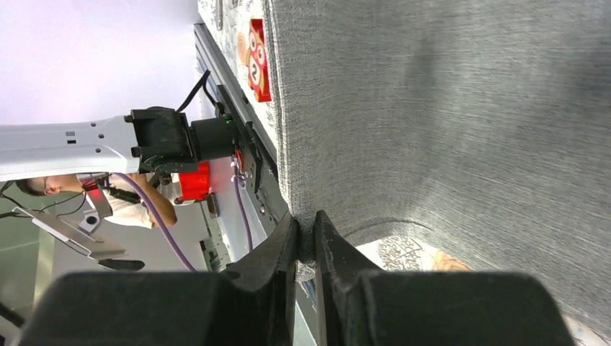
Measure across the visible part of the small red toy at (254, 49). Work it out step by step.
Physical size ≈ 7.8 cm
Edges: (252, 19), (260, 102)
Apparent size = √((260 − 252)² + (102 − 19)²) = 83 px
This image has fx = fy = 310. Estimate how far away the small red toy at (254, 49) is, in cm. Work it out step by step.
Depth = focal length × physical size ÷ apparent size = 310 × 7.8 ÷ 83 = 29.1 cm
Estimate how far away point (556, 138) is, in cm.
11.2
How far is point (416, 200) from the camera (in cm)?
17.6
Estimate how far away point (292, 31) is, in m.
0.12
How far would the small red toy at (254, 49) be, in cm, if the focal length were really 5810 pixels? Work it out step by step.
Depth = focal length × physical size ÷ apparent size = 5810 × 7.8 ÷ 83 = 546.0 cm
